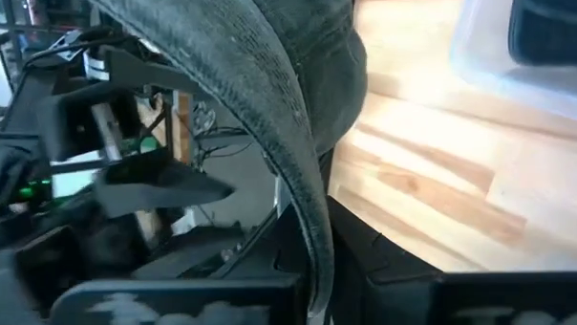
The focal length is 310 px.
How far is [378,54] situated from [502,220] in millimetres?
296

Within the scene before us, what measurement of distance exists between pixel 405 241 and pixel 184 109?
1.216m

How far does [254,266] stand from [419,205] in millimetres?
465

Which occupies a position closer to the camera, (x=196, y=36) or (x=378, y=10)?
(x=196, y=36)

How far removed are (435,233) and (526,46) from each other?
291 mm

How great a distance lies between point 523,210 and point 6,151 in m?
0.521

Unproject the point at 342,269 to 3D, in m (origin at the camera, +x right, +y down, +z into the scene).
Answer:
(0.013, 0.026, 0.076)

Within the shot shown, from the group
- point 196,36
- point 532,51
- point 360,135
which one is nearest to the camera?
point 196,36

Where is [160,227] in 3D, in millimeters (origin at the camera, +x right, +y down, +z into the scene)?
(-87, 44, 212)

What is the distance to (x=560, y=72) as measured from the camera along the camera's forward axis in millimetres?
245

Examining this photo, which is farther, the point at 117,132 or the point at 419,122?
the point at 419,122

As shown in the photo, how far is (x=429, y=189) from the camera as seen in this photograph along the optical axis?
1.504 feet

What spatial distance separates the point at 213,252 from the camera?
0.189m

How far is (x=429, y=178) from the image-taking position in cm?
45.6

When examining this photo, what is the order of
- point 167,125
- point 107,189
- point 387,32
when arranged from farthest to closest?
point 167,125 → point 387,32 → point 107,189

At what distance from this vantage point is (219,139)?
1.632 meters

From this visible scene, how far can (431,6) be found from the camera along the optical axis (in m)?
0.413

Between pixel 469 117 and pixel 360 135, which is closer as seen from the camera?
pixel 469 117

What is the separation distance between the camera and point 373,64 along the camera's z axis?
19.95 inches

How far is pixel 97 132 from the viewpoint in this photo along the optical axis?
7.54 inches

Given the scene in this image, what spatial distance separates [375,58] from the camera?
0.500 m

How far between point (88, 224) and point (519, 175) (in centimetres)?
43.0

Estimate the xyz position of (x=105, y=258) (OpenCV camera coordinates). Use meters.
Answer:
(-0.116, 0.061, 0.196)
